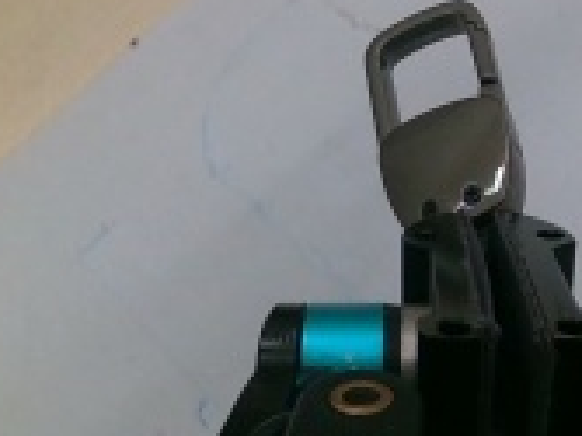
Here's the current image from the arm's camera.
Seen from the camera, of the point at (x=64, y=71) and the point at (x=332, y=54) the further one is the point at (x=64, y=71).
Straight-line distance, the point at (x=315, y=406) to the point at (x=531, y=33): 0.212 m.
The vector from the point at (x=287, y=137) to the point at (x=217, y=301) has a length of 0.059 m.
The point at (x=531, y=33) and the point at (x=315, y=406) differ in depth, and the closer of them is the point at (x=315, y=406).
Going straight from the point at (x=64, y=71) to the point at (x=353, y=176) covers 0.126 m.
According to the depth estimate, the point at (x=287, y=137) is 0.257 m from the camera.
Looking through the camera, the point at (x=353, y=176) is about 0.248 m away.
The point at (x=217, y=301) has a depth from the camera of 0.245 m.
